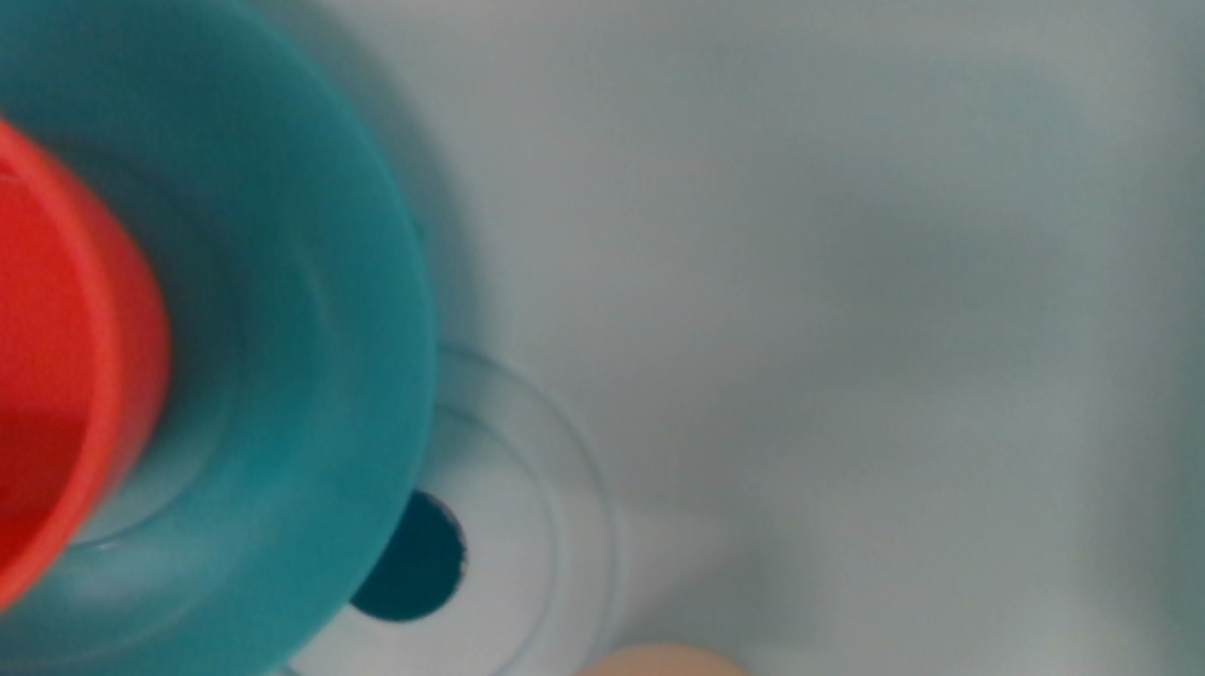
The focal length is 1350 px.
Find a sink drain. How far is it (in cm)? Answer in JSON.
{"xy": [412, 564], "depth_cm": 17.9}
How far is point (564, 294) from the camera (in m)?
0.18
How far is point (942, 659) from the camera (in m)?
0.18
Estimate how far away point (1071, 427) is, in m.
0.18
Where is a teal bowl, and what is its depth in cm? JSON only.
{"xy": [279, 400], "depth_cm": 16.6}
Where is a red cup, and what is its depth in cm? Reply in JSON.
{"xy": [27, 356], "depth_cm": 16.7}
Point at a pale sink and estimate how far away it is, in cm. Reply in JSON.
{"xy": [920, 246], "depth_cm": 17.9}
